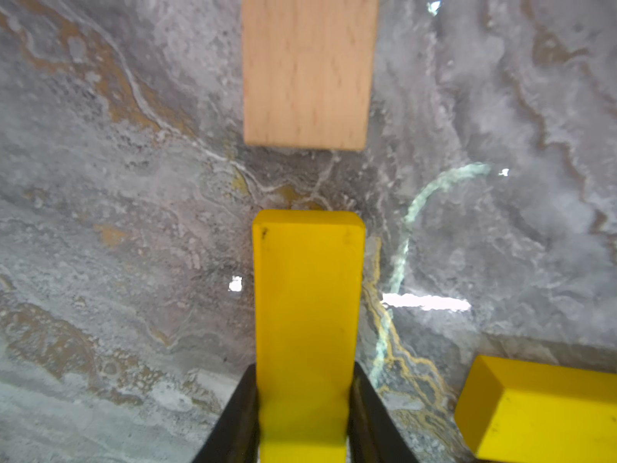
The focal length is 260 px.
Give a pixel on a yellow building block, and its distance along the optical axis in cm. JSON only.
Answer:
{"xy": [307, 288], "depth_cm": 7.2}

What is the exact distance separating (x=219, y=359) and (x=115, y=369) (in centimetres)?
4.2

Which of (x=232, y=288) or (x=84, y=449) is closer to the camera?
(x=232, y=288)

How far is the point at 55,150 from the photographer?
77 millimetres

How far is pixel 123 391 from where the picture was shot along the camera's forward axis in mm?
104

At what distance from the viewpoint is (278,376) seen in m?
0.079

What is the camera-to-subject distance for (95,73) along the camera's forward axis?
0.070m

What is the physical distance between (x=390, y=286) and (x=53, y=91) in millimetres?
116

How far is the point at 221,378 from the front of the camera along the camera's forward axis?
10.1 centimetres

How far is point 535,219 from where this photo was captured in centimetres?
8.1

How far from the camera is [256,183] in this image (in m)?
0.079

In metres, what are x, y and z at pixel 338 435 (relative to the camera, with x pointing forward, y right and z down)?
(0.084, 0.010, 0.061)

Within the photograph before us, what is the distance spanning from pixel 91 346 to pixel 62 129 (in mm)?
74

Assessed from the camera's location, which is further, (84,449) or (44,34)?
(84,449)

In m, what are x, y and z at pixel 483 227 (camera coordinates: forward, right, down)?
(0.082, 0.055, -0.001)

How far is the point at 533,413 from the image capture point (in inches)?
3.31

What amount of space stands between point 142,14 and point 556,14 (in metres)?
0.106

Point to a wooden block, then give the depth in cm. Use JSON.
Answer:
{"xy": [307, 72], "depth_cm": 5.7}
